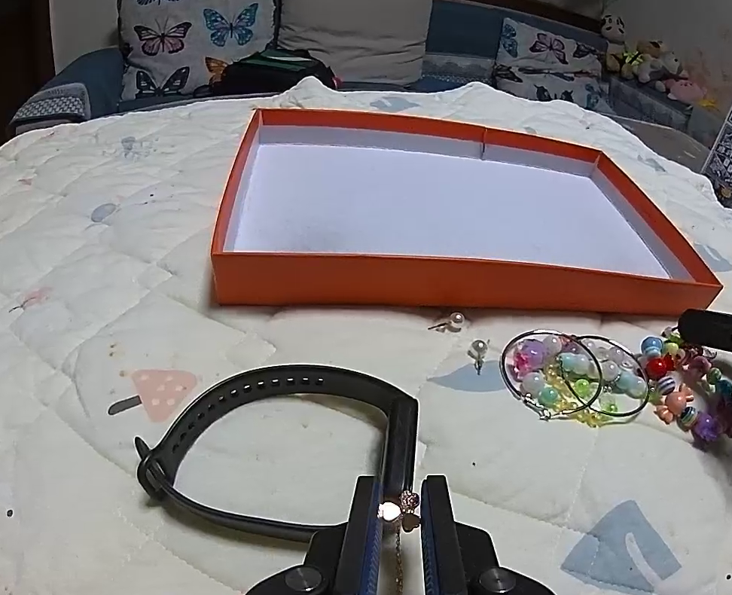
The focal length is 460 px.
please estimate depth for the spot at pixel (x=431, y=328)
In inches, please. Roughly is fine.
8 inches.
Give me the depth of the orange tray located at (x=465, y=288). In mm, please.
218 millimeters.
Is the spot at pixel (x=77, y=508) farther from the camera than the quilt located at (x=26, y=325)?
No.
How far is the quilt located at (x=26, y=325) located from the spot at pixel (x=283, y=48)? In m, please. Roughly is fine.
1.77 meters.
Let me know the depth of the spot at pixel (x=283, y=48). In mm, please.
1642 millimeters.
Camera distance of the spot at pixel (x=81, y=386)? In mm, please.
171 millimeters.
